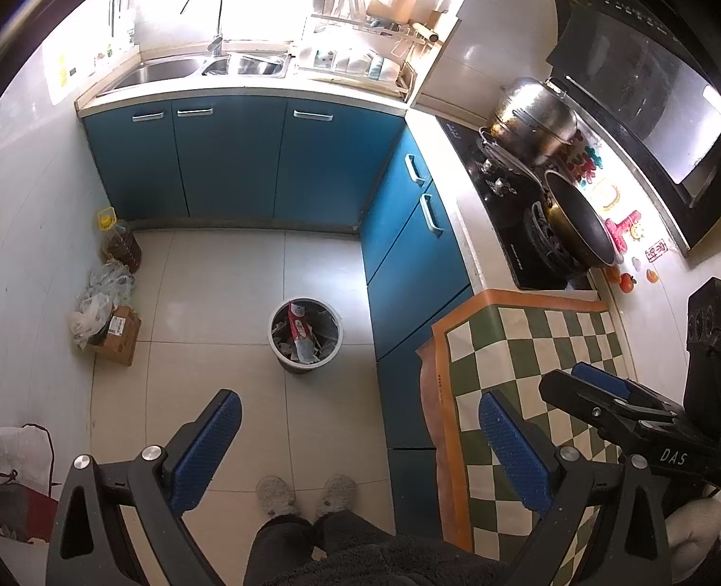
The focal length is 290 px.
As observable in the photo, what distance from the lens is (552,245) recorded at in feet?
1.927

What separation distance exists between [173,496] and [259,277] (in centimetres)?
119.9

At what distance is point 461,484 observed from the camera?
1.488 ft

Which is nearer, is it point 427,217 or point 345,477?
point 427,217

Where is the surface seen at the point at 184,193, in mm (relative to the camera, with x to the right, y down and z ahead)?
(-737, -427, 990)

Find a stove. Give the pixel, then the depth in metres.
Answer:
(531,213), 0.659 metres

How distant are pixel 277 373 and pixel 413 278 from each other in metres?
0.608

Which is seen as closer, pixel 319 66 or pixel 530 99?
pixel 530 99

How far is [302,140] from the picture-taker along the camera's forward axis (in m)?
0.895

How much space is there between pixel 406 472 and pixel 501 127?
114.6 cm

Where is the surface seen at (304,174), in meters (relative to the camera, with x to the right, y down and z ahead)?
(-0.218, -0.465, 1.044)

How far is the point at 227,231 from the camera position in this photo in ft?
4.083

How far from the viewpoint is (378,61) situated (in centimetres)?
70.1

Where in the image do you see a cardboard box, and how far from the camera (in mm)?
(120, 336), 750 mm

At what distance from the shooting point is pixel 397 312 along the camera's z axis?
89.9 centimetres

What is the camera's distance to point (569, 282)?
628 millimetres

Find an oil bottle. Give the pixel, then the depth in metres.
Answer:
(120,244), 0.857 metres

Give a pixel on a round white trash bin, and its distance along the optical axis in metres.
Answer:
(305,334), 0.921 metres

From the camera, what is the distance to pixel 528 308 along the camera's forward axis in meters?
0.516

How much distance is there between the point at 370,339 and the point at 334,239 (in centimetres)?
52.8

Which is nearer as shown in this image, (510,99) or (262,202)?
(510,99)
